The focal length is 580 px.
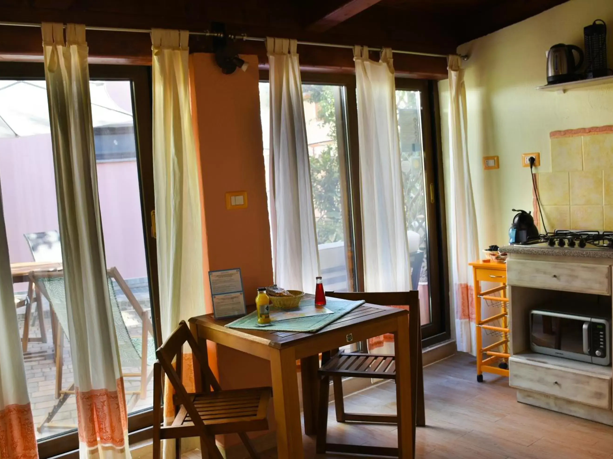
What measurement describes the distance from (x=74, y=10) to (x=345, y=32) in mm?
1604

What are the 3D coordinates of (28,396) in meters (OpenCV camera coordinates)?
(-1.18, 0.71, 2.47)

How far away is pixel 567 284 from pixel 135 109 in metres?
2.42

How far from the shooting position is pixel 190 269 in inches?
113

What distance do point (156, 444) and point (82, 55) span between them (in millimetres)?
1678

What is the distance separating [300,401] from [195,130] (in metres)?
1.56

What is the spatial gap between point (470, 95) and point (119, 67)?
2.43m

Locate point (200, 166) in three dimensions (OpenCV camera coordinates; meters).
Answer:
(-0.53, -0.31, 2.90)

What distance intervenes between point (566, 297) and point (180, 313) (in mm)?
2278

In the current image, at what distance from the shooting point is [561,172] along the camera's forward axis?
363 centimetres

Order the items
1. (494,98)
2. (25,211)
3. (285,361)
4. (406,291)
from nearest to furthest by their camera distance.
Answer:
(285,361) → (25,211) → (406,291) → (494,98)

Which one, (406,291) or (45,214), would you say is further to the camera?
(406,291)

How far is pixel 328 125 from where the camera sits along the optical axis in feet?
12.1

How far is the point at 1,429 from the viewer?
2404mm

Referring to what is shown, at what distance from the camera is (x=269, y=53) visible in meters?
3.13

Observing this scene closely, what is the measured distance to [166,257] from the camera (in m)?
2.81

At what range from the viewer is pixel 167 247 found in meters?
2.82

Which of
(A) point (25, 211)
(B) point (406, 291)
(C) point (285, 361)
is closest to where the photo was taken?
(C) point (285, 361)

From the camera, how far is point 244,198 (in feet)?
9.92

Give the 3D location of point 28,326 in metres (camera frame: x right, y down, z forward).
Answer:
(-1.30, 0.46, 2.72)

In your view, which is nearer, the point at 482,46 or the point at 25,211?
the point at 25,211

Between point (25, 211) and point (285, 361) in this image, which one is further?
point (25, 211)

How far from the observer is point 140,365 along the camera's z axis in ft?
9.85
